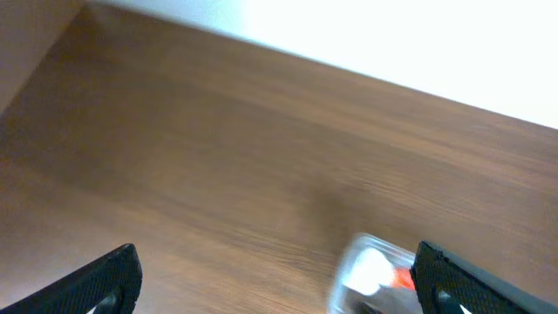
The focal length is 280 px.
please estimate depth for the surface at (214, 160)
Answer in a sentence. The camera is 21.5 in from the surface at (214, 160).
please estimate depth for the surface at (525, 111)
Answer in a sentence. The camera is 22.4 in from the surface at (525, 111).
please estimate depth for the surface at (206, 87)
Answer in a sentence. The camera is 23.7 in from the surface at (206, 87).
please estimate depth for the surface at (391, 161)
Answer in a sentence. The camera is 21.8 in from the surface at (391, 161).
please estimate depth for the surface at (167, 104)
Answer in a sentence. The camera is 23.2 in from the surface at (167, 104).
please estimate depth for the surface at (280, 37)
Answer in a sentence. The camera is 24.0 in from the surface at (280, 37).
